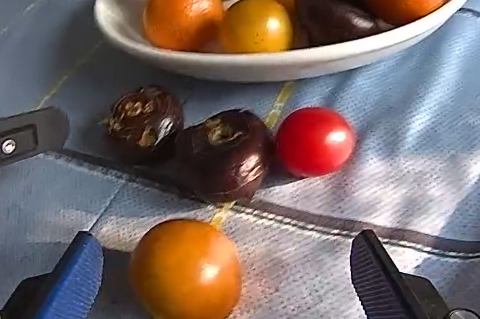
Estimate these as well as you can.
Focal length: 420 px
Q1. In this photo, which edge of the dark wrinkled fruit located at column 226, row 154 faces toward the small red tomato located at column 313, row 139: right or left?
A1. right

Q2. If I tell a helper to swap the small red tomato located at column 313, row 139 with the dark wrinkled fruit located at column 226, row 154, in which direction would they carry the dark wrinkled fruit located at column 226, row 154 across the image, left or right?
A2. right

